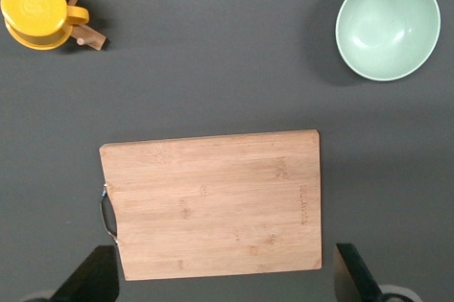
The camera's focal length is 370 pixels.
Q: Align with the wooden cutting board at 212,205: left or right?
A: left
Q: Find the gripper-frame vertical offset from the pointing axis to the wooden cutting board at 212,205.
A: 9.6 cm down
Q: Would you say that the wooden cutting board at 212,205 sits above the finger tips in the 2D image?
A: yes
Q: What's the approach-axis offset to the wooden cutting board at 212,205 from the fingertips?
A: 41.2 cm
